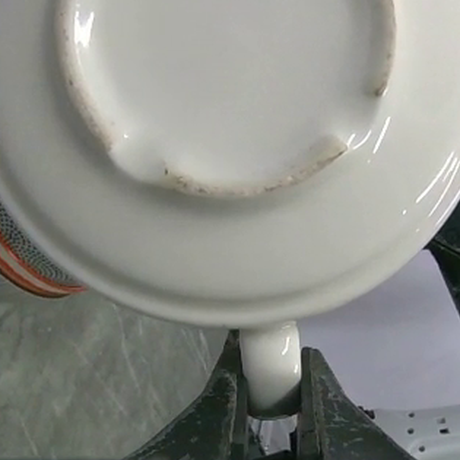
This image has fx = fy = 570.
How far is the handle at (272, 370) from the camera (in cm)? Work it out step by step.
Actual span ≈ 1.1 cm
Edge pixels: (244, 374), (299, 367)
Span in pixels = sqrt((299 - 244)^2 + (374 - 367)^2) = 55 px
Depth = focal length * actual span / span in pixels = 570 * 1.1 / 55 = 11.4 cm
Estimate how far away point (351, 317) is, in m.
0.814
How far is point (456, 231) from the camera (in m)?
0.235
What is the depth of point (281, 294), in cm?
10.8
